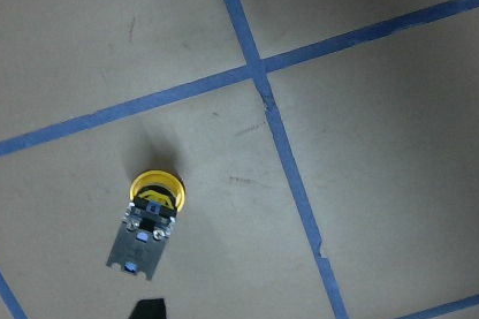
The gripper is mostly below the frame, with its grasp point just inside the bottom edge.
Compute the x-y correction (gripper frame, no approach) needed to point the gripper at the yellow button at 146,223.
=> left: 4.0 inches / down: 1.3 inches
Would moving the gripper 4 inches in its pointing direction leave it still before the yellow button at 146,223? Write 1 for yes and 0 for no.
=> 1
